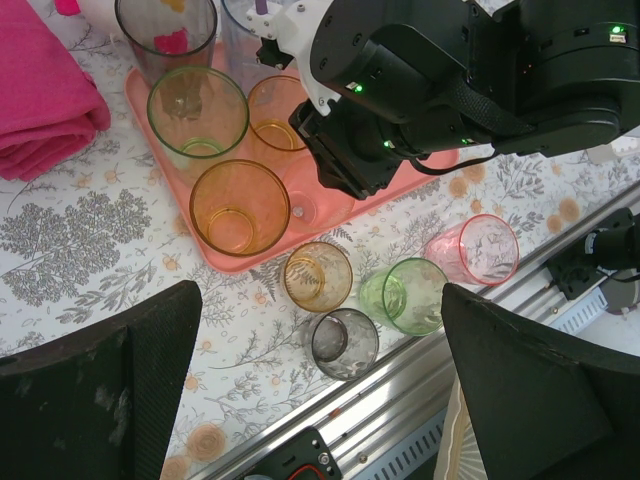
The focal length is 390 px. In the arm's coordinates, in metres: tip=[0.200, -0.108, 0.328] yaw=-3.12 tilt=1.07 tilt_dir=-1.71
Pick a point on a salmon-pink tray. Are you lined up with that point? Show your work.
Salmon-pink tray: at (407, 179)
Going straight down, the gripper lands at: (247, 305)
Error right in the picture ~ 0.210 m
Error up in the picture ~ 0.170 m
Picture right, in the arm's axes = (cos(yaw), sin(yaw)) = (cos(-3.12), sin(-3.12)) = (-1.000, -0.022)
Picture up, in the arm's axes = (-sin(yaw), cos(yaw)) = (0.022, -1.000)
Move = error right * picture right + error up * picture up = 0.210 * (-1.000, -0.022) + 0.170 * (0.022, -1.000) = (-0.206, -0.175) m
New position = tip + move = (0.200, -0.108) + (-0.206, -0.175) = (-0.006, -0.283) m
Length of the move = sqrt((-0.206)**2 + (-0.175)**2) = 0.270 m
Lined up (within 0.02 m)? 0.270 >= 0.02, so no
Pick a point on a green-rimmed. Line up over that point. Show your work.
Green-rimmed: at (401, 297)
Going straight down, the gripper lands at: (247, 305)
Error right in the picture ~ 0.193 m
Error up in the picture ~ 0.011 m
Picture right, in the arm's axes = (cos(yaw), sin(yaw)) = (cos(-3.12), sin(-3.12)) = (-1.000, -0.022)
Picture up, in the arm's axes = (-sin(yaw), cos(yaw)) = (0.022, -1.000)
Move = error right * picture right + error up * picture up = 0.193 * (-1.000, -0.022) + 0.011 * (0.022, -1.000) = (-0.193, -0.015) m
New position = tip + move = (0.200, -0.108) + (-0.193, -0.015) = (0.007, -0.123) m
Length of the move = sqrt((-0.193)**2 + (-0.015)**2) = 0.194 m
Lined up before moving (within 0.02 m)? 0.194 >= 0.02, so no
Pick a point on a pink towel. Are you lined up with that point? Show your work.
Pink towel: at (54, 109)
Going straight down, the gripper lands at: (247, 305)
Error right in the picture ~ -0.192 m
Error up in the picture ~ 0.178 m
Picture right, in the arm's axes = (cos(yaw), sin(yaw)) = (cos(-3.12), sin(-3.12)) = (-1.000, -0.022)
Picture up, in the arm's axes = (-sin(yaw), cos(yaw)) = (0.022, -1.000)
Move = error right * picture right + error up * picture up = -0.192 * (-1.000, -0.022) + 0.178 * (0.022, -1.000) = (0.196, -0.174) m
New position = tip + move = (0.200, -0.108) + (0.196, -0.174) = (0.396, -0.282) m
Length of the move = sqrt(0.196**2 + (-0.174)**2) = 0.262 m
Lined up (within 0.02 m)? 0.262 >= 0.02, so no
